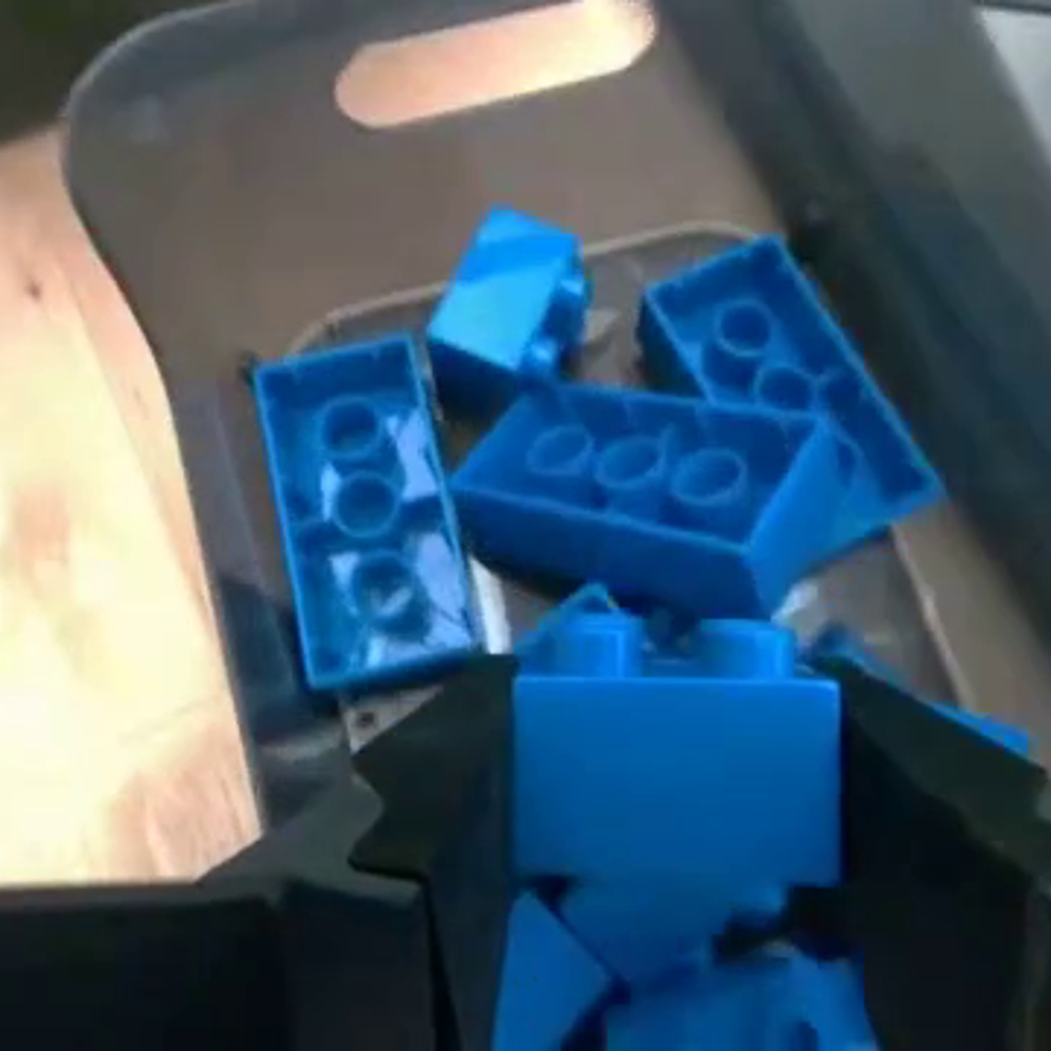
Under the rule 'ignore the loose blue blocks at (655, 480) unless it is the nearer of it and the blue block at (670, 766) to the lens', is the loose blue blocks at (655, 480) ignored? Return JSON.
Answer:
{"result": "yes"}
With two side-by-side cameras at this spot, which would have the bigger pixel offset between views: the loose blue blocks at (655, 480) or the blue block at (670, 766)? Return JSON.
Answer:
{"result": "the blue block"}
Compared with the spot now at the image centre, does the blue bin at (176, 176) slip out of the picture later or earlier when the camera turns left? Return JSON.
Answer:
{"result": "later"}
